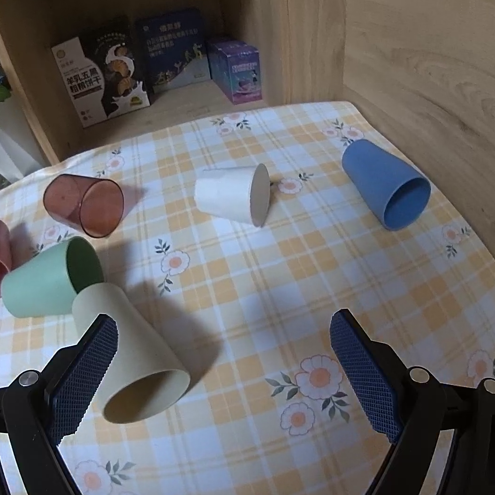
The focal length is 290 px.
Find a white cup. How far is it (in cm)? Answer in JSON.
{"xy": [233, 199], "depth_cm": 28.3}
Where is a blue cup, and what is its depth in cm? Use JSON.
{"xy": [388, 190], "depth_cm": 25.6}
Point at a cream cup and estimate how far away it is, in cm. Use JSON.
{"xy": [136, 361], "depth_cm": 17.2}
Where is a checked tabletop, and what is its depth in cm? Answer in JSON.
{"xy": [319, 285], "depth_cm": 26.4}
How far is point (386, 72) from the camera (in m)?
0.34
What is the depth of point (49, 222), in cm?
37.3
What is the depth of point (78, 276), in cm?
25.8
